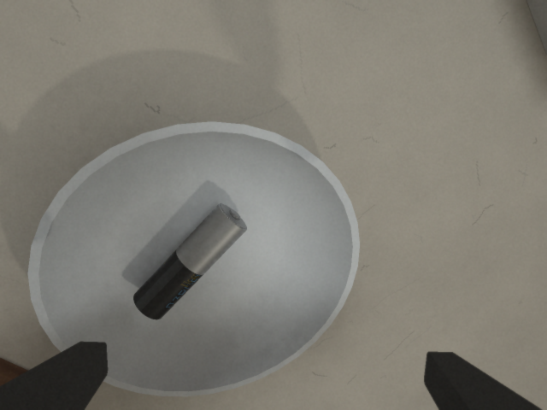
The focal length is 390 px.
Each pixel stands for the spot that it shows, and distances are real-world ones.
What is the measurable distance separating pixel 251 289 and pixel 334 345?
6.7 centimetres

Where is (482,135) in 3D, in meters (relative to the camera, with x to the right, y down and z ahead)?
(0.093, -0.031, 0.174)

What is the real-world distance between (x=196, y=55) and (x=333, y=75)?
1.98 inches

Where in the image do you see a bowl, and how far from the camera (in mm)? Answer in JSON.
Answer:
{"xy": [236, 296], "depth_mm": 172}

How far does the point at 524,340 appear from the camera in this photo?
253 millimetres

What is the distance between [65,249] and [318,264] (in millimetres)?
96

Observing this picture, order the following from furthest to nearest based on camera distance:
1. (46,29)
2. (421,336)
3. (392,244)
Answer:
(421,336), (392,244), (46,29)

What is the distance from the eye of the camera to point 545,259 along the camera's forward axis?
0.224m

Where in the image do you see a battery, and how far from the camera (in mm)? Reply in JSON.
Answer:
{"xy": [190, 261], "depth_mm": 142}

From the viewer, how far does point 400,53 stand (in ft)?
0.486

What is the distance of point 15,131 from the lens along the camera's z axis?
0.412ft

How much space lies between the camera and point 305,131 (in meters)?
0.151

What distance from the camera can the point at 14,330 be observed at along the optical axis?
15.5 cm

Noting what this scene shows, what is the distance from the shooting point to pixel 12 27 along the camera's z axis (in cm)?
11.4

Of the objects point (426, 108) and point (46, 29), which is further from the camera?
point (426, 108)

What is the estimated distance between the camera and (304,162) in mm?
133

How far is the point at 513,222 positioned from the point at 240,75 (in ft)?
0.530

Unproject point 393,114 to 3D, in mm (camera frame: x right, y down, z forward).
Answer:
(49, -37, 158)

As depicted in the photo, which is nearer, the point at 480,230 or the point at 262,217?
the point at 262,217
